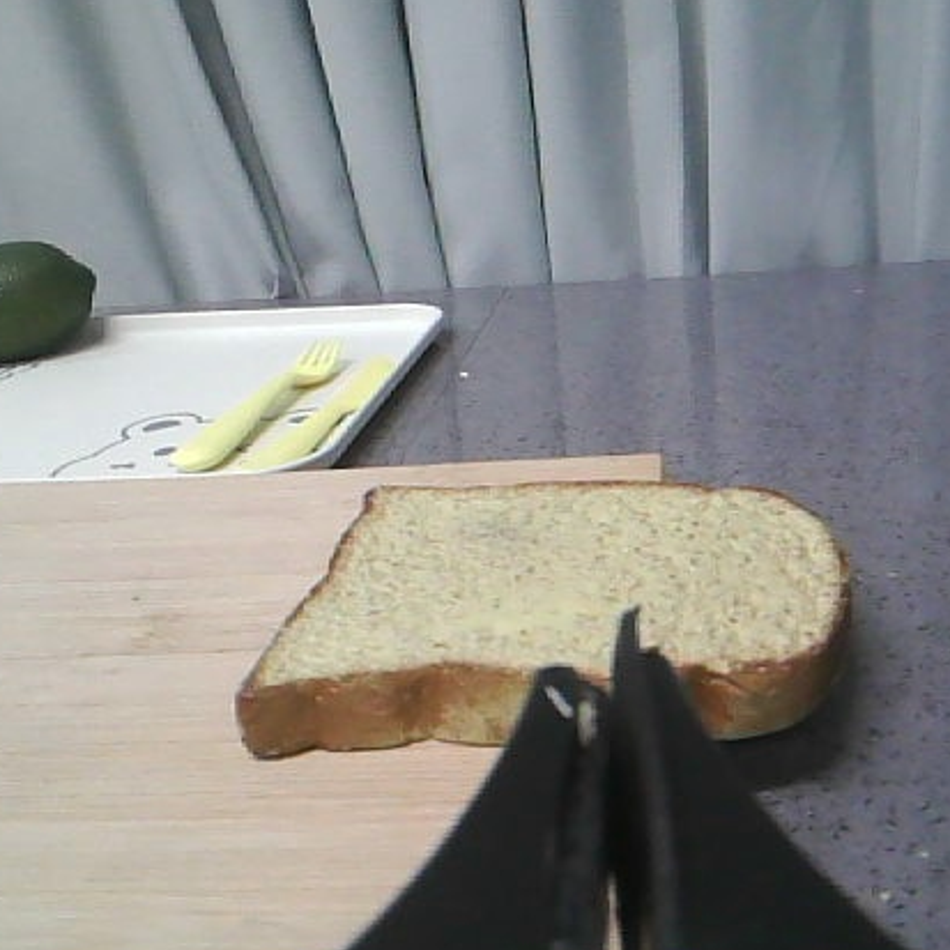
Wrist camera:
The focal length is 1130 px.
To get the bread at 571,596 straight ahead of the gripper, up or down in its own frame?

down

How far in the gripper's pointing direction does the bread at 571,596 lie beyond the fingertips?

around 16 cm

